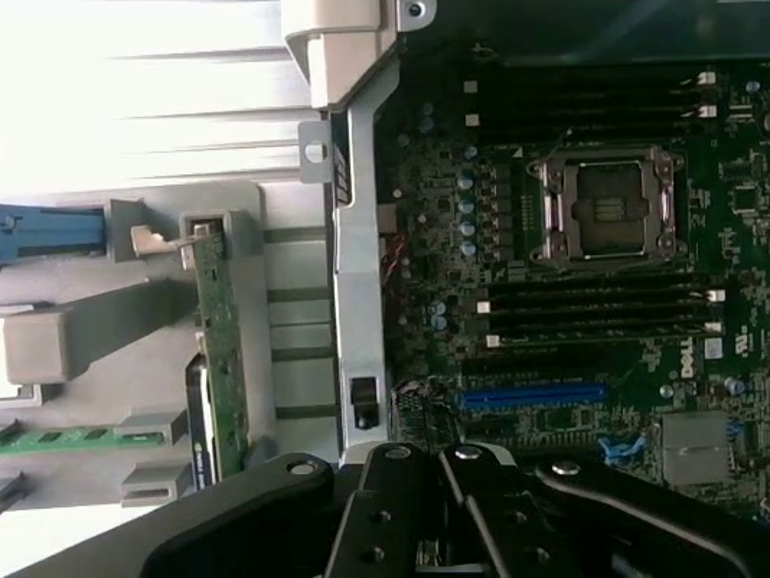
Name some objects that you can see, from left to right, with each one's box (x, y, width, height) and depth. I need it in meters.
1. gray plastic block: [3, 280, 192, 105], 0.230 m
2. gray plastic block: [104, 199, 43, 65], 0.341 m
3. gray plastic block: [114, 409, 73, 36], 0.352 m
4. gray plastic block: [121, 463, 71, 44], 0.351 m
5. gray plastic block: [179, 209, 83, 52], 0.348 m
6. blue plastic part: [460, 383, 147, 28], 0.363 m
7. blue plastic part: [598, 435, 48, 32], 0.355 m

